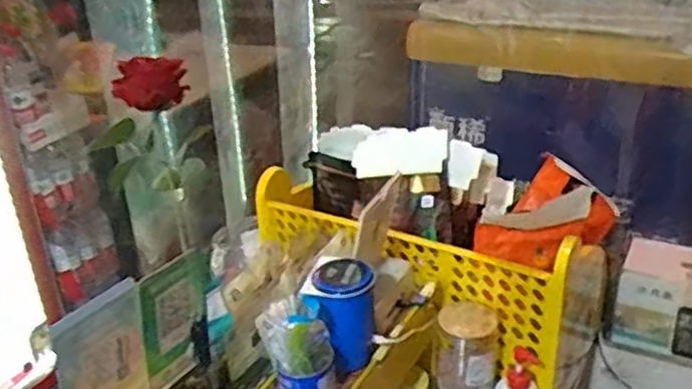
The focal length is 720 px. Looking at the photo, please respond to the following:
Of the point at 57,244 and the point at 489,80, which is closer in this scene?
the point at 489,80

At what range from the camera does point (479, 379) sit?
3.112 feet

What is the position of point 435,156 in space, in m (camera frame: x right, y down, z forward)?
(0.130, -0.055, 1.038)

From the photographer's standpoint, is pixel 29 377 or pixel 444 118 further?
pixel 29 377

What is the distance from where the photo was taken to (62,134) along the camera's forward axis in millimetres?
1726

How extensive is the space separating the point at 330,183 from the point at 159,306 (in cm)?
48.8

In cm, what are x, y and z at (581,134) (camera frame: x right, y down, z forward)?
(38.1, -9.7, 116.1)

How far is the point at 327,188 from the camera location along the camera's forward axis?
3.791 ft

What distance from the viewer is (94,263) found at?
187.5cm

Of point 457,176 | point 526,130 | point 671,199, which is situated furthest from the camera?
point 526,130

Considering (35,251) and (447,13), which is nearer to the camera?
(447,13)

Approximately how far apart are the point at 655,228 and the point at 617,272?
0.110m

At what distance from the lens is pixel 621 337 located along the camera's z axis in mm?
1247

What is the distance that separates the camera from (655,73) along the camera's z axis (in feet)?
3.823

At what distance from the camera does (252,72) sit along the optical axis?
7.455 ft

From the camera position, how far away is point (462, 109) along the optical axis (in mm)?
1616

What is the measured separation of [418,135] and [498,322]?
28.6 cm

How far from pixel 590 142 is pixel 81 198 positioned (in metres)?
1.288

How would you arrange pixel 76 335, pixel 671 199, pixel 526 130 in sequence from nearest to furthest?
1. pixel 76 335
2. pixel 671 199
3. pixel 526 130

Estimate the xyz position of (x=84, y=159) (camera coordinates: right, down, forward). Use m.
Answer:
(-0.649, -0.086, 1.778)

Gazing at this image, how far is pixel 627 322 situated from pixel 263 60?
4.644ft

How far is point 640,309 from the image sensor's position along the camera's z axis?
3.990ft

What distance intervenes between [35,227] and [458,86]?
1.107m
